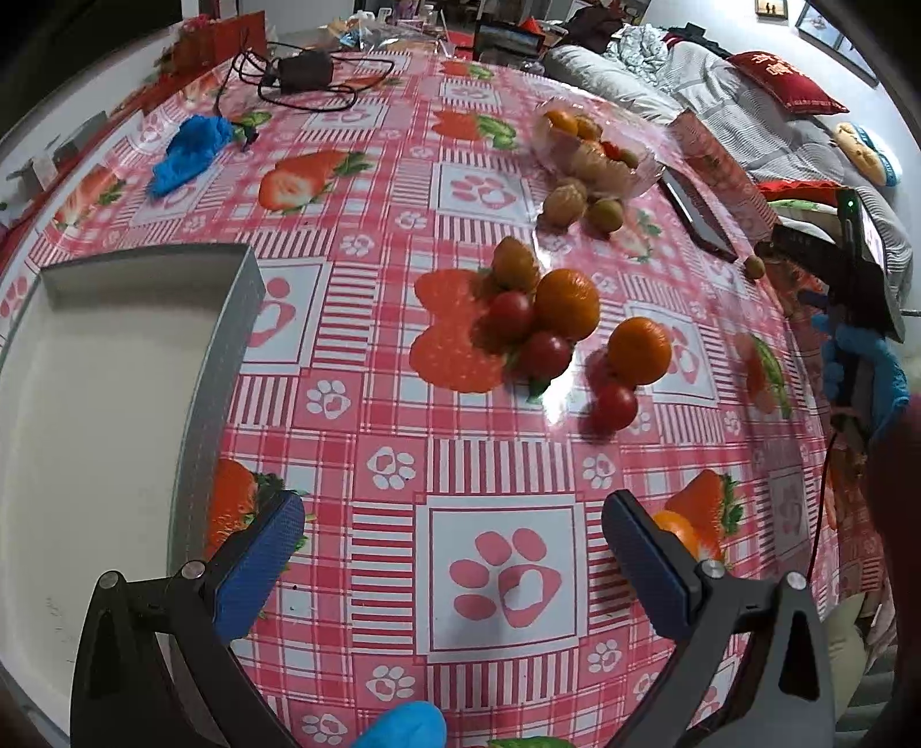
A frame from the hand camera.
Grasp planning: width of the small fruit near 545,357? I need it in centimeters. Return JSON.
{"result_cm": 2.3}
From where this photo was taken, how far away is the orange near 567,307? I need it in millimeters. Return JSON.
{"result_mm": 159}
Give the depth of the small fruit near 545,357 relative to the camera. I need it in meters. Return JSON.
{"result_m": 0.157}
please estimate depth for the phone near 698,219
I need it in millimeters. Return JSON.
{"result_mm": 277}
